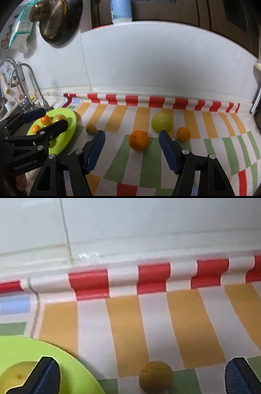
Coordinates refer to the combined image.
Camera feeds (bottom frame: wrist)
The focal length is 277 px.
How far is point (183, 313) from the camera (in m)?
0.29
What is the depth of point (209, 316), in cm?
28.4
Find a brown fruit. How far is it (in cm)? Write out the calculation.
Pixel: (155, 377)
Edges: (138, 378), (173, 378)
Apparent span = 173 - 138 = 35 px
True span ≈ 2.7 cm
Depth = focal length · true span / apparent span = 277 · 2.7 / 35 = 21.4 cm
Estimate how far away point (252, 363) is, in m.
0.23
